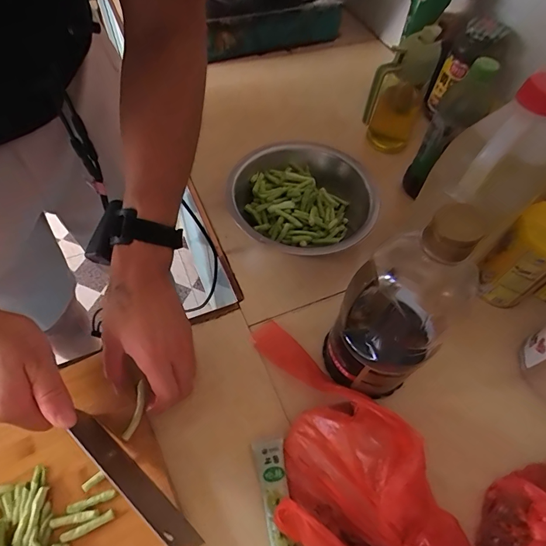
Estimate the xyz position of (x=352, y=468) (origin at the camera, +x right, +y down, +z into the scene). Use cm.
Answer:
(7.5, 18.6, 35.5)

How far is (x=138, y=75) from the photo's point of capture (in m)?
0.365

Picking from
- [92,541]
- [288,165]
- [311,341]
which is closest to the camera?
[92,541]

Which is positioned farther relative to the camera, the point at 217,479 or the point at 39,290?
the point at 39,290

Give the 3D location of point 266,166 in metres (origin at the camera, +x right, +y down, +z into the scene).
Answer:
(-0.010, -0.162, 0.571)

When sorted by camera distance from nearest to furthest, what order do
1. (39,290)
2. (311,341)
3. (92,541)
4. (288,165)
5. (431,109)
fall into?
(92,541), (311,341), (288,165), (39,290), (431,109)

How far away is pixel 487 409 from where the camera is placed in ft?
1.423

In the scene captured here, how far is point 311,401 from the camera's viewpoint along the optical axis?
414mm

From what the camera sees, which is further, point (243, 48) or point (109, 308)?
point (243, 48)

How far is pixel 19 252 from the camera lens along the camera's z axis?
0.597 metres

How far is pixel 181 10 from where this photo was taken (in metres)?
0.345

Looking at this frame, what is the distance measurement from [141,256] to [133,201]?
5.6 centimetres

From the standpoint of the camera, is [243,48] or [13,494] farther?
[243,48]

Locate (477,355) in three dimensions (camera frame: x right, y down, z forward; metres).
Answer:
(0.259, 0.104, 0.471)

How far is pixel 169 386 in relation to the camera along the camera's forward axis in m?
0.360

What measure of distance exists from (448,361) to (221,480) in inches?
11.82

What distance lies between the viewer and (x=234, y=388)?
43.3 centimetres

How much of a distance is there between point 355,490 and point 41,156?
56.2cm

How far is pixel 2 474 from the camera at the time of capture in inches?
14.49

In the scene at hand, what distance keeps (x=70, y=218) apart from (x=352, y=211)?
18.26 inches

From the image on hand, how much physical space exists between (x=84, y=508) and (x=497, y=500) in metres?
0.399

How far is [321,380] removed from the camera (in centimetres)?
42.7

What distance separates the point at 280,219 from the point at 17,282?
450 mm
